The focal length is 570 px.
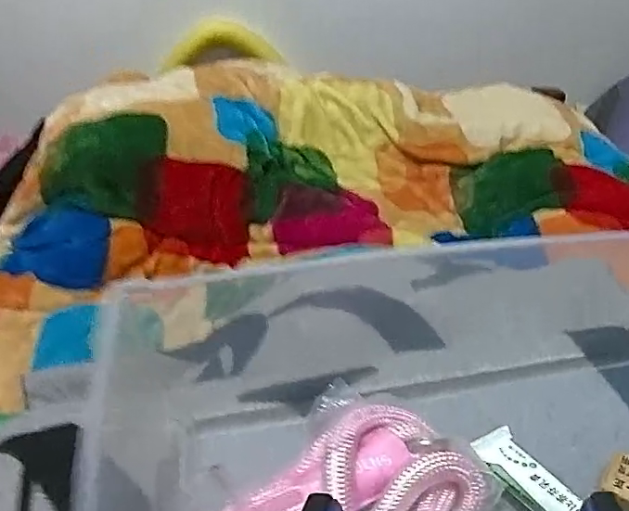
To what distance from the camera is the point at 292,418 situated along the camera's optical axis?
248 mm

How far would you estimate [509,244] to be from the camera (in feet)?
0.74

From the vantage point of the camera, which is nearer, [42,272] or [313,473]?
[313,473]

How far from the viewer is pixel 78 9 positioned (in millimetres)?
1426

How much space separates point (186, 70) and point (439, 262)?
2.210 ft

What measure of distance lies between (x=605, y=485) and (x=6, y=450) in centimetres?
28.0

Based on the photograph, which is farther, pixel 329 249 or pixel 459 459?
pixel 329 249

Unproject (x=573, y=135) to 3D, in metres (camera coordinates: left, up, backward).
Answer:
(-0.366, 0.188, -0.765)

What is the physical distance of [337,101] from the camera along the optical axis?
0.81 m

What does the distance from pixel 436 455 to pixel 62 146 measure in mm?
609

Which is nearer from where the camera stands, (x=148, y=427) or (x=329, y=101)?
(x=148, y=427)

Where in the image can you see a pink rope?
(363, 504)

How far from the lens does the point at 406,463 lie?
7.45 inches

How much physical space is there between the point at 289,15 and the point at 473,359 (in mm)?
1492

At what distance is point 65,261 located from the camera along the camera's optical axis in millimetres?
576

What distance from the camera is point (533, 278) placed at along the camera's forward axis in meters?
0.24

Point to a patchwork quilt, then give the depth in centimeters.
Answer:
[296, 182], 73.9 centimeters

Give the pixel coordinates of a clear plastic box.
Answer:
(372, 312)

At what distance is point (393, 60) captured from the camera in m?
1.65

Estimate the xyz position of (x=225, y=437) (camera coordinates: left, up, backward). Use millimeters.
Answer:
(41, -78, -242)
